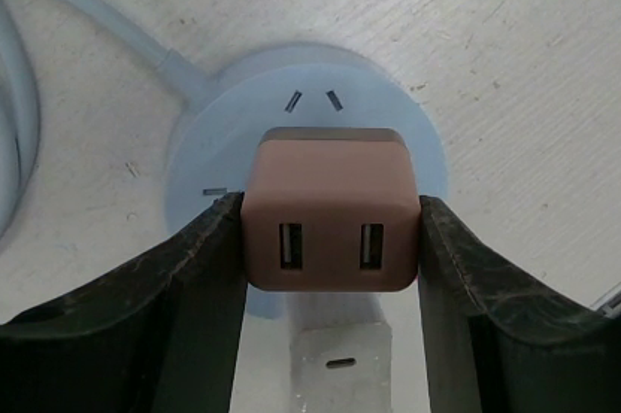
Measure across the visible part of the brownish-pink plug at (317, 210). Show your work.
True size ≈ 3.9 cm
Opposite edges: (242, 210), (420, 210)
Size in the image = 420 - 242 = 178 px
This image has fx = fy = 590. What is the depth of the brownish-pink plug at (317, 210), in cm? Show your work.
Depth = focal length · true size / size in the image = 590 · 3.9 / 178 = 12.9 cm
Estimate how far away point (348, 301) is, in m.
0.166
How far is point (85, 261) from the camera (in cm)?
22.5
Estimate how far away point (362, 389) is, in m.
0.168
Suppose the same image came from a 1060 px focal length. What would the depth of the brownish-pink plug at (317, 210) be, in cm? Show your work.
Depth = focal length · true size / size in the image = 1060 · 3.9 / 178 = 23.2 cm
